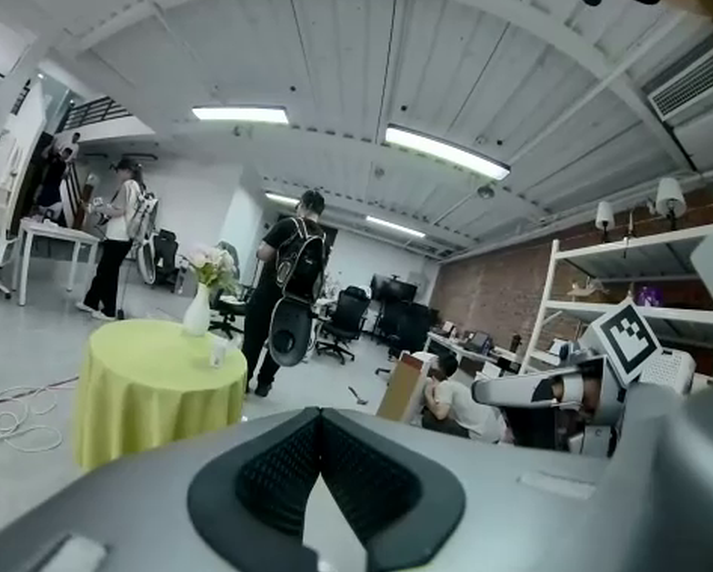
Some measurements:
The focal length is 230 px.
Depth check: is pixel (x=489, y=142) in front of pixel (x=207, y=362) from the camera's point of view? no
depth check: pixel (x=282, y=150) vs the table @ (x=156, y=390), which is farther pixel (x=282, y=150)
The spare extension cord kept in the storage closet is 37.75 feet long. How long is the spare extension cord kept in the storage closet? 37.75 feet
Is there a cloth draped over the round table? Yes, a yellow-green one.
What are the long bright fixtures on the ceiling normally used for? They are used to light up the room.
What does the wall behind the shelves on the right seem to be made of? Brick
